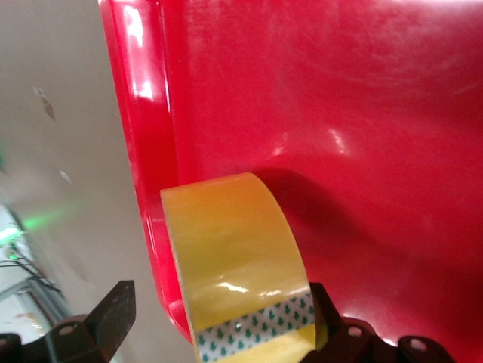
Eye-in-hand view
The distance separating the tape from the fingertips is 5.1cm.
